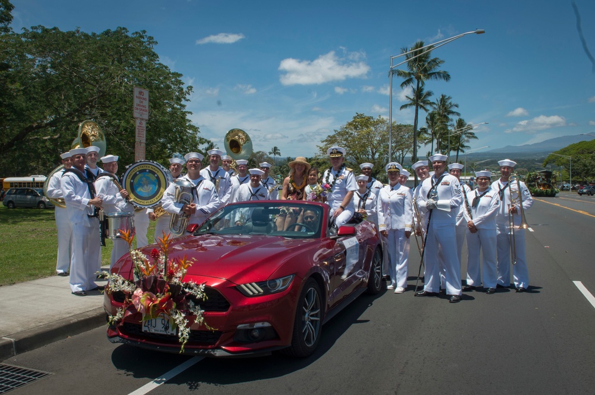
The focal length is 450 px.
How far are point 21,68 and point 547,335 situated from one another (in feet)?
83.9

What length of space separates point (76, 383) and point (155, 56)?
24480 millimetres

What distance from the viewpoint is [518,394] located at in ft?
11.7

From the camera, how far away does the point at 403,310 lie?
6113 mm

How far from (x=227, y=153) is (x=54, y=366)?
8.53 meters

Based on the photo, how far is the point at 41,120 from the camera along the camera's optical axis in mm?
24000

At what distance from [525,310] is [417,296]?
1481mm

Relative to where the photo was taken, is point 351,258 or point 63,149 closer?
point 351,258

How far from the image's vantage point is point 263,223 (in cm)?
546

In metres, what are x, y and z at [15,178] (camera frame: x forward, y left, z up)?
(50.94, 31.87, 2.15)

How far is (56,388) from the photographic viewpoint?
146 inches

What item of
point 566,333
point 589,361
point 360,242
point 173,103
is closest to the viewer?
point 589,361

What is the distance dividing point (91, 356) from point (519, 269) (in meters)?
6.26

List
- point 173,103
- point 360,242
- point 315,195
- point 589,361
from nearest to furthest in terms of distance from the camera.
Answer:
point 589,361
point 360,242
point 315,195
point 173,103

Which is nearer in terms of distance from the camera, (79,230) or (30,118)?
(79,230)

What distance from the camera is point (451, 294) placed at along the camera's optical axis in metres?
6.66

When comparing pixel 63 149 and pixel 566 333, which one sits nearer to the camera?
pixel 566 333

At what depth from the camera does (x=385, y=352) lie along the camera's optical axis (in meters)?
4.51

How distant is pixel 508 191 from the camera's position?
7559mm

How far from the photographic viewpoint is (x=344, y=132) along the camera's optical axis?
52.0m

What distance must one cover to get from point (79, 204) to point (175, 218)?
1475 millimetres

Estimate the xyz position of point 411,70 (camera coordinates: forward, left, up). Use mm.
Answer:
(45094, -11409, 12690)

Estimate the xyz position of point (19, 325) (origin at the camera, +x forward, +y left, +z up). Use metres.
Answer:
(4.85, 3.00, -1.38)
